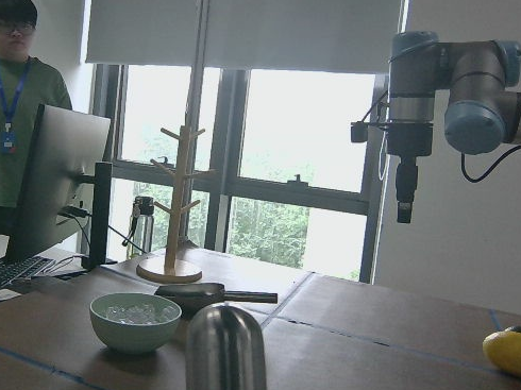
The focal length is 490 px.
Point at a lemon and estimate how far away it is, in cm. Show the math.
Pixel: (508, 349)
Edges: (508, 329), (508, 372)
Apparent span = 372 - 329 = 43 px
Real span ≈ 6.3 cm
Depth = focal length × real span / apparent span = 490 × 6.3 / 43 = 71.8 cm
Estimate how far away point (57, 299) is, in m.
0.901
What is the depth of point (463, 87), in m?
0.713
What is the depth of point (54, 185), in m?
1.065
